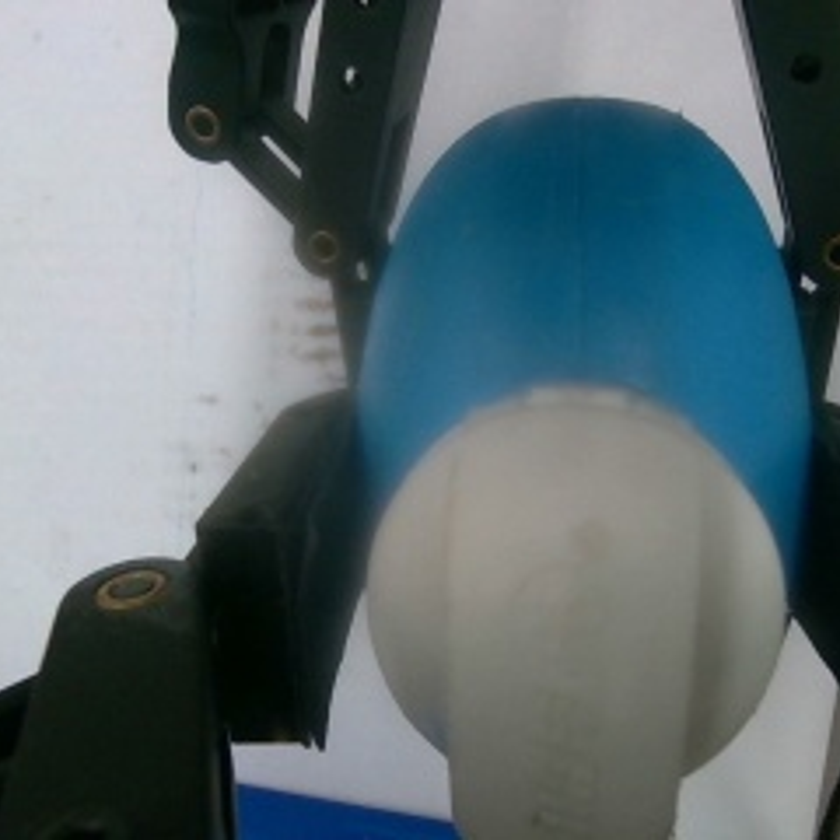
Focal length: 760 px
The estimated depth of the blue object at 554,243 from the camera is 94 mm.
